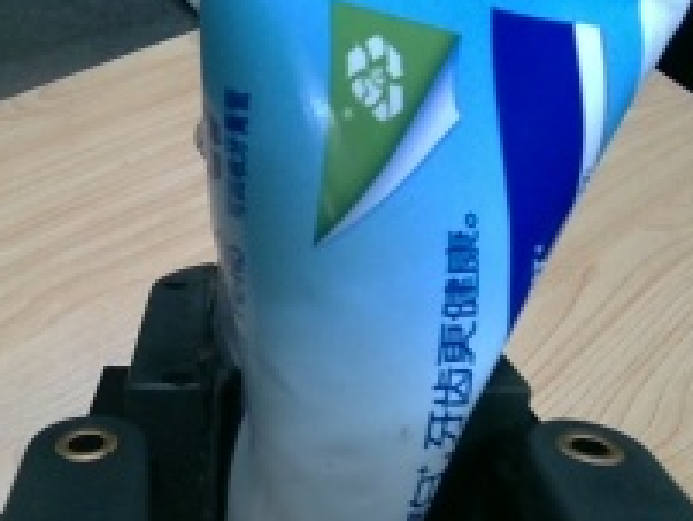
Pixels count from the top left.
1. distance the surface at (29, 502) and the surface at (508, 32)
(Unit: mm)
57 mm
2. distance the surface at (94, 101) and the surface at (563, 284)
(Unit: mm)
240 mm
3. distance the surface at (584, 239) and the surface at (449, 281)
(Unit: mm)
325 mm
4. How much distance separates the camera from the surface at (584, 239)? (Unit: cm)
37.8 cm
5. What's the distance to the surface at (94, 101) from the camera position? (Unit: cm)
36.4 cm
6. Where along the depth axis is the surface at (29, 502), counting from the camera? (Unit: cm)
6.1 cm
